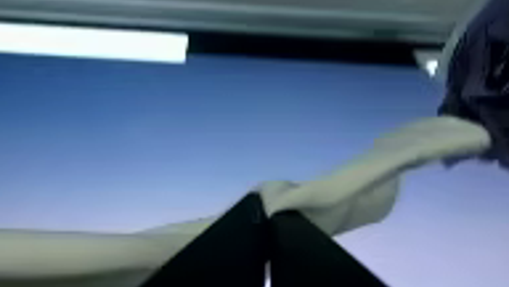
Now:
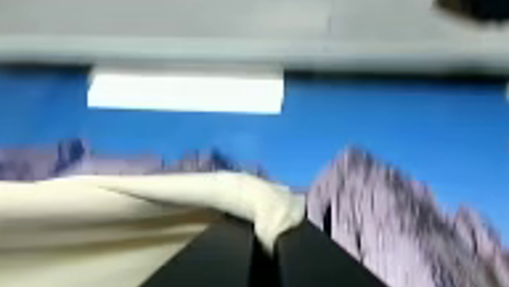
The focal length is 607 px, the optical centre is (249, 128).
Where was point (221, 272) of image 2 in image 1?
on the gripper
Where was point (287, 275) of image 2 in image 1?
on the gripper
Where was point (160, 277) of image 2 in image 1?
on the gripper
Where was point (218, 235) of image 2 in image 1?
on the gripper
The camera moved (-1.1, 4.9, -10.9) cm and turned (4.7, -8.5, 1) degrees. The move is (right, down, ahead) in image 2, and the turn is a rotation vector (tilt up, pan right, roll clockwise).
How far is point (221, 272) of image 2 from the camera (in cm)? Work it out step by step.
In image 1: it moves with the camera, so can't triangulate
Depth by eye: about 11.6 cm
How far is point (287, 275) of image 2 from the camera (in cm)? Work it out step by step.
In image 1: it moves with the camera, so can't triangulate
Depth by eye: about 11.0 cm
